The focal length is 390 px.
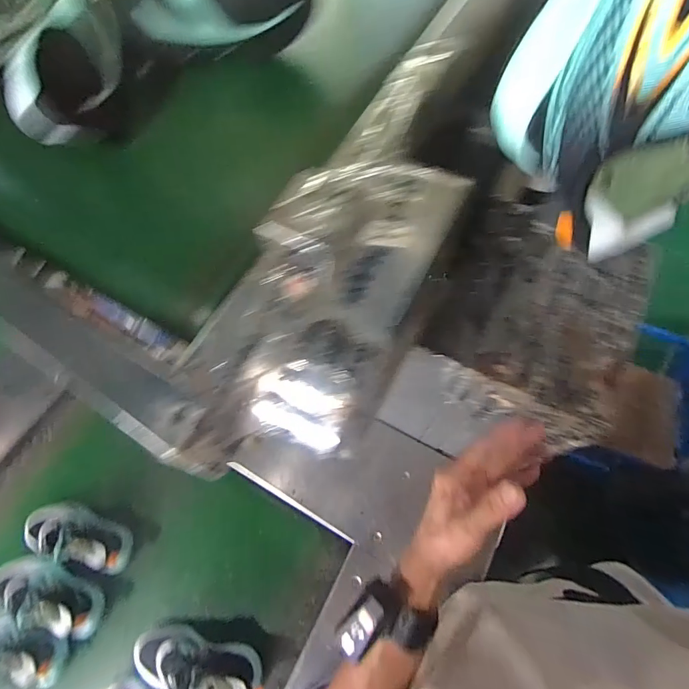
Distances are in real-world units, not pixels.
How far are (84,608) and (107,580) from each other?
2.61 inches

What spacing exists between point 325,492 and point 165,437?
25.44 inches

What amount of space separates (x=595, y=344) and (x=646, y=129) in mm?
415

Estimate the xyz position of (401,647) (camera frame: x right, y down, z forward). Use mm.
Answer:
(52, 279, 382)

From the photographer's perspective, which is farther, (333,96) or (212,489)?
(212,489)

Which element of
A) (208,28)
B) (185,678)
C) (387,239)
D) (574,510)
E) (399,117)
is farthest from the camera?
(574,510)

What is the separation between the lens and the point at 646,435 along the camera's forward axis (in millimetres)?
1102

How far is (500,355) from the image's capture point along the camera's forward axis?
499 mm

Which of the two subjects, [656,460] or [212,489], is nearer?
[212,489]

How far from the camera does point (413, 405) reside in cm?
84.7

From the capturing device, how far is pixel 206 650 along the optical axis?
2.230 feet

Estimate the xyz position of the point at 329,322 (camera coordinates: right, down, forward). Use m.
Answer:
(-0.011, -0.016, 0.271)

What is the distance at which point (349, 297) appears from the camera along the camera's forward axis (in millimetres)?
279

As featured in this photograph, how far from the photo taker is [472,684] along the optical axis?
0.317 meters

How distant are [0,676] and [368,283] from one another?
0.931 metres

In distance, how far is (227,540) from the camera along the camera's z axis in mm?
805

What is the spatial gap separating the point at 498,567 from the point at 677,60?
176.8 cm

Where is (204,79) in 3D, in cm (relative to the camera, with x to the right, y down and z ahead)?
(-15.9, -30.1, 41.3)

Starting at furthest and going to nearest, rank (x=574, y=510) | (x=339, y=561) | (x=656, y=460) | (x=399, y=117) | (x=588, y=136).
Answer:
(x=574, y=510)
(x=656, y=460)
(x=339, y=561)
(x=399, y=117)
(x=588, y=136)

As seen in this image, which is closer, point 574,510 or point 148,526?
point 148,526

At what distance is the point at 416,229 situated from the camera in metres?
0.302

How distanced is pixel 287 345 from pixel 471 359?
1.003 ft

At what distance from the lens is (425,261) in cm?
29.0
